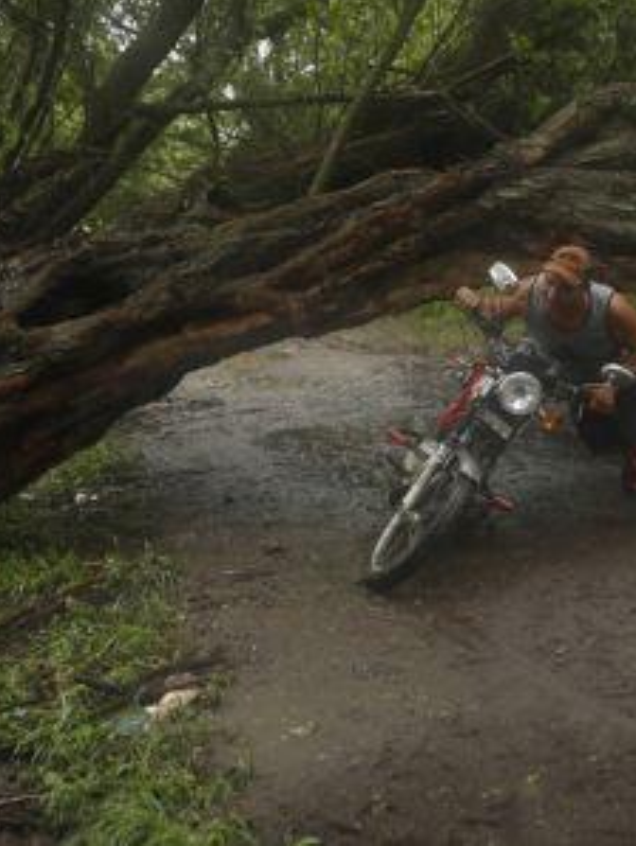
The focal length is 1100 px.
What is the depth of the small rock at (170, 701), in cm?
479.3
